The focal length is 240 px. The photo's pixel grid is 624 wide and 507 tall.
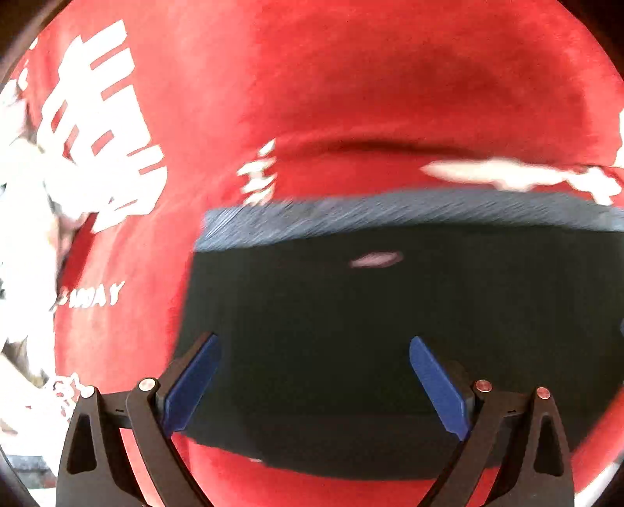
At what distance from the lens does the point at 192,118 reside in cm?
22.0

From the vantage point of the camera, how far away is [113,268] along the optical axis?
0.23 m

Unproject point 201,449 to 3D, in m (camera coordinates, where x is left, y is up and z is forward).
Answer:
(0.081, -0.134, 0.117)

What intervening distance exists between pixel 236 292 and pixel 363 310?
3.56 inches

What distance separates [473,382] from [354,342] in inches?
2.95

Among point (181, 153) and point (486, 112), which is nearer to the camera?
point (486, 112)

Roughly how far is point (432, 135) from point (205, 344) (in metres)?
0.25

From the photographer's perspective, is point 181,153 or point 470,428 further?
point 181,153

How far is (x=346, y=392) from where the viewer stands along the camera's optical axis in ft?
0.38

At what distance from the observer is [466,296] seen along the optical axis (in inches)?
4.88

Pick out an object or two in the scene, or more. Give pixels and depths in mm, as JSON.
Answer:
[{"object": "red cloth", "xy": [351, 98], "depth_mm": 190}, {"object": "black pants", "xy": [390, 332], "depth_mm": 127}, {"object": "grey-blue waistband", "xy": [390, 218], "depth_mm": 164}]

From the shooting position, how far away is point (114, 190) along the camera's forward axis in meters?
0.26

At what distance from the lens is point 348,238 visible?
166mm

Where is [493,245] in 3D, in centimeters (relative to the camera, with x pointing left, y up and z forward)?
(-12.7, 1.2, 13.4)

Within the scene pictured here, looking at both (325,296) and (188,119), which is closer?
(325,296)

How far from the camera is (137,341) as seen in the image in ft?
0.64

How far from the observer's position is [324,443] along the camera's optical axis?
0.10m

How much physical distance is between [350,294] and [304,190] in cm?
11.4
